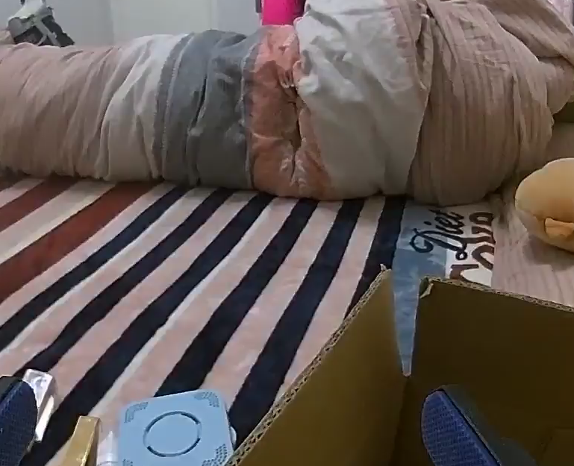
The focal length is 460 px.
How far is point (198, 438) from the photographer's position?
0.286 m

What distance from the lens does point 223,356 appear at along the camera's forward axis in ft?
1.354

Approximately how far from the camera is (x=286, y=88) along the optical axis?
640 millimetres

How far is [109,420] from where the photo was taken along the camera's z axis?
33.7cm

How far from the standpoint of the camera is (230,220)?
2.161 feet

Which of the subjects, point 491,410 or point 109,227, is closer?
point 491,410

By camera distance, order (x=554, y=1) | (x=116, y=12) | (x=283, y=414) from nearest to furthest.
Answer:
(x=283, y=414)
(x=554, y=1)
(x=116, y=12)

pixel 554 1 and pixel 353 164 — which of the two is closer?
pixel 353 164

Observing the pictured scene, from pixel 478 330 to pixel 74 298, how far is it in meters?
0.432

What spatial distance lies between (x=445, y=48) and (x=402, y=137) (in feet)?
0.449

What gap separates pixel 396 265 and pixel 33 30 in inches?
96.05

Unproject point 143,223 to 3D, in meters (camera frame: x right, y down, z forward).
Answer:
(-0.206, -0.015, 0.643)

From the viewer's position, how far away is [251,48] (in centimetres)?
66.5

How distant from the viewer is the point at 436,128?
58.9cm

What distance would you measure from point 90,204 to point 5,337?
1.075 ft

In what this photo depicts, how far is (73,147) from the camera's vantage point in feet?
2.305

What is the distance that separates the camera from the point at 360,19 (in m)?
0.556

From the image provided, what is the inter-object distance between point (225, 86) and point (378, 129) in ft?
0.768

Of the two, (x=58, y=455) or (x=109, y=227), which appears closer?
(x=58, y=455)

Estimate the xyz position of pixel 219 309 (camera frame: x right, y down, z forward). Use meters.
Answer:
(-0.070, 0.080, 0.473)

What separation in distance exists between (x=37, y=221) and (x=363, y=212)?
1.636 ft

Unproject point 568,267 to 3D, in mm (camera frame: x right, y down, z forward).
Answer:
(288, 31, 403)

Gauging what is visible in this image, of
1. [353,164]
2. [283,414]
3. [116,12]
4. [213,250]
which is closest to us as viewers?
[283,414]
